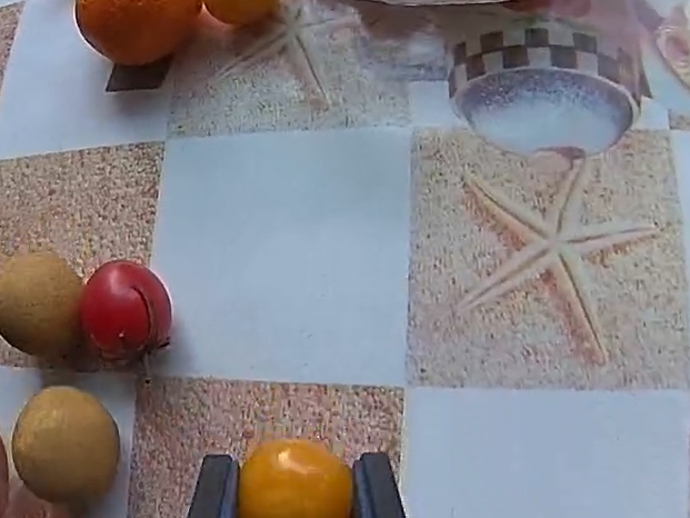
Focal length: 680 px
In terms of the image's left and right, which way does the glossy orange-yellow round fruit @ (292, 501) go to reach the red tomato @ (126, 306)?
Left
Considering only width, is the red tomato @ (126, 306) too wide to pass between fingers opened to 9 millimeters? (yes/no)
Yes
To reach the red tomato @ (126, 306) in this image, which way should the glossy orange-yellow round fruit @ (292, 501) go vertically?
Up
